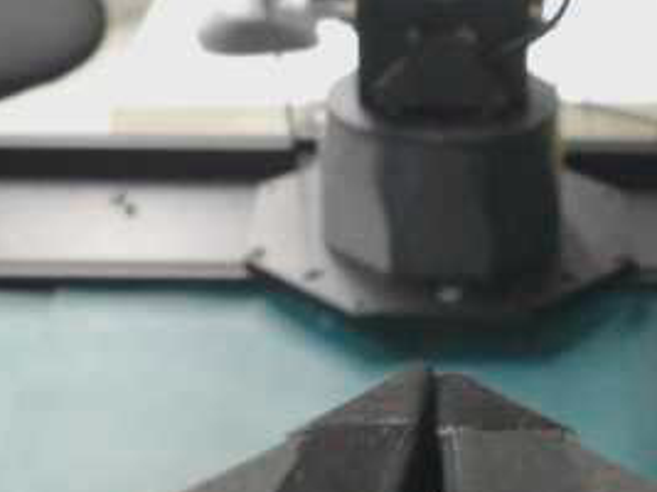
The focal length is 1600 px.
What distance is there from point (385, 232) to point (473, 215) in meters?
0.04

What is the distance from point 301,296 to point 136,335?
74 millimetres

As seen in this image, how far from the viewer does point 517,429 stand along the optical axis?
0.417ft

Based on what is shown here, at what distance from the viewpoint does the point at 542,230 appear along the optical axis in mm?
690

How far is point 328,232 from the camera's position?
714 mm

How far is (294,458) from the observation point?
121 millimetres

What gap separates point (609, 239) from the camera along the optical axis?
0.73 metres

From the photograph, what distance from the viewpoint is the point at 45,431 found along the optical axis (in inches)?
25.31

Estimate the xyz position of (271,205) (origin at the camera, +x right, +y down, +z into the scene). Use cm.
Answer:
(-2.7, -1.9, 76.7)

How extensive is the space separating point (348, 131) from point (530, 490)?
0.56m

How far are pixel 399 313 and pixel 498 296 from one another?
1.72 inches

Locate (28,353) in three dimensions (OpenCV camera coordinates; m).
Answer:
(-0.128, 0.046, 0.695)

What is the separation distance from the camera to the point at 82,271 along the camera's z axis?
752 millimetres

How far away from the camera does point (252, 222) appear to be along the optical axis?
762mm

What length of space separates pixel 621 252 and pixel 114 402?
23.8cm

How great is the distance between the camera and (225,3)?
1.26m

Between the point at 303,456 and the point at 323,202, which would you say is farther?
the point at 323,202

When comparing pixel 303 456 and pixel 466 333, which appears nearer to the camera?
pixel 303 456

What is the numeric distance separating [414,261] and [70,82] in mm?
1055

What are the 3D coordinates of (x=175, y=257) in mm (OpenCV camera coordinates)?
(-72, 6, 772)
